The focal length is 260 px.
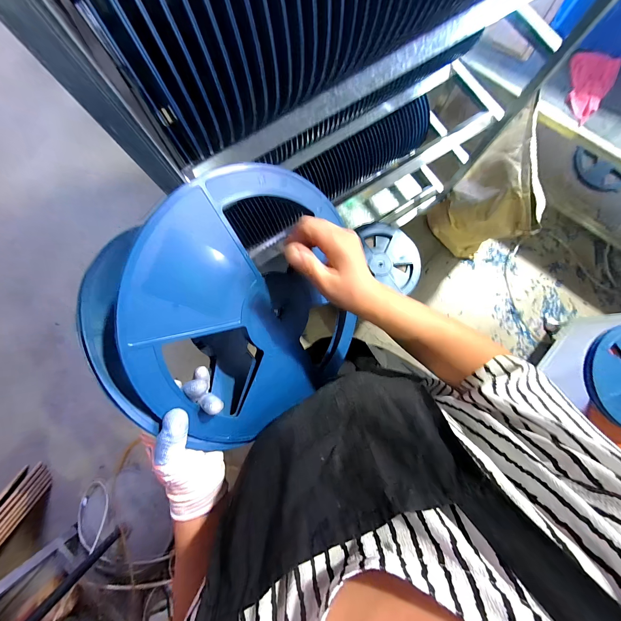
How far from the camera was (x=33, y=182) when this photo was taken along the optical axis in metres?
1.45

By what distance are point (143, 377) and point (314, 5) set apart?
512 millimetres

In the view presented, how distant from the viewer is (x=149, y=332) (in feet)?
0.76

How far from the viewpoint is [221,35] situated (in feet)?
1.16

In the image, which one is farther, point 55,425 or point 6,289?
point 6,289

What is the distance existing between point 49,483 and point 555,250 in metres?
2.63

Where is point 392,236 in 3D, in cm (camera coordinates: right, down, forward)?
(32.8, -29.6, 106.2)

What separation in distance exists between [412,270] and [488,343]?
0.79m

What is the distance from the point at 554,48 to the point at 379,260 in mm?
674

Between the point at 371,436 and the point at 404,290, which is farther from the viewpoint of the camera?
the point at 404,290

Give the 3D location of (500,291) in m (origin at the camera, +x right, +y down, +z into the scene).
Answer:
(0.918, -0.093, 1.277)

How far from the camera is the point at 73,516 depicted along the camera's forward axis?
1215 mm

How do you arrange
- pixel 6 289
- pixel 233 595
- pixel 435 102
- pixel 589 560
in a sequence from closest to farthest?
pixel 589 560
pixel 233 595
pixel 435 102
pixel 6 289

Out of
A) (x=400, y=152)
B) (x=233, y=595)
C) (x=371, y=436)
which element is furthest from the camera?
(x=400, y=152)

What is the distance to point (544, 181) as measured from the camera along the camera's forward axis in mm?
1420

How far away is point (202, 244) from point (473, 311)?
136.3 centimetres

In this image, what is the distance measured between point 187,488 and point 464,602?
257 mm

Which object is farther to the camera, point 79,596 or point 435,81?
point 79,596

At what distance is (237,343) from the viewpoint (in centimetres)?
35.9

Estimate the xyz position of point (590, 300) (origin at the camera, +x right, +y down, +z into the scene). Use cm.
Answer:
(134.5, -4.8, 126.8)

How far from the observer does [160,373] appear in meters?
0.25

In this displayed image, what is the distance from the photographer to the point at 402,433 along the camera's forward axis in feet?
0.78

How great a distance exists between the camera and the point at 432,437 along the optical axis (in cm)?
22.7
